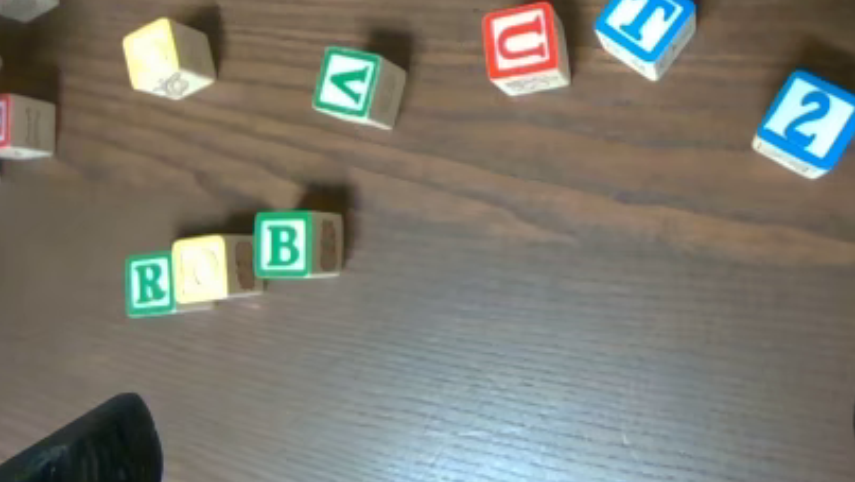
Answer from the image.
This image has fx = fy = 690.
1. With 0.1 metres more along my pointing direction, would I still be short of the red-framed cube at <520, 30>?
Yep.
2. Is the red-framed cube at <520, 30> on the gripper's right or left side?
Right.
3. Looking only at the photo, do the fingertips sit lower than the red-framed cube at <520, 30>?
Yep.
